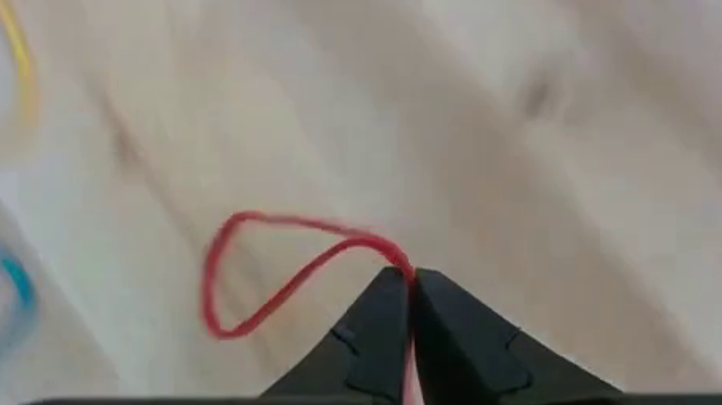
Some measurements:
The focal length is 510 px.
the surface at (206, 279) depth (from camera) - 151 mm
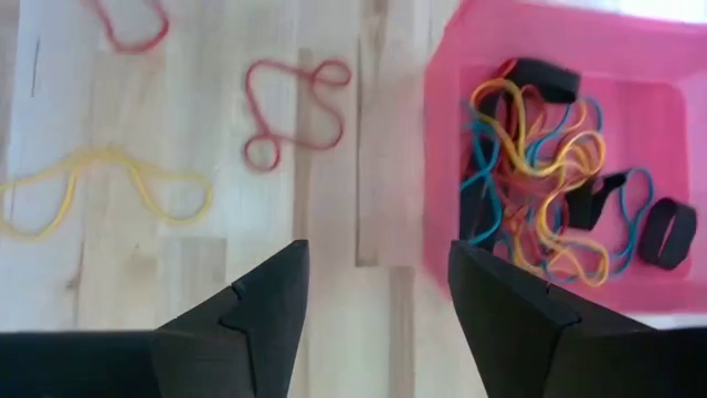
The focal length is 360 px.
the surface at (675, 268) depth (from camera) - 295 mm
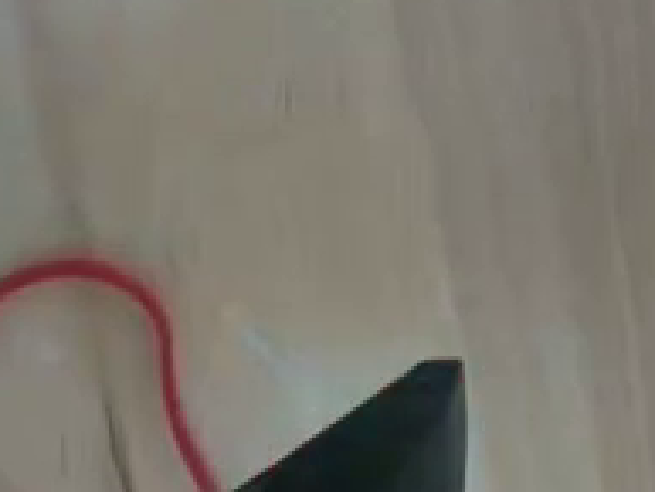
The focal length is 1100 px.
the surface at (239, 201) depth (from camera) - 163 mm
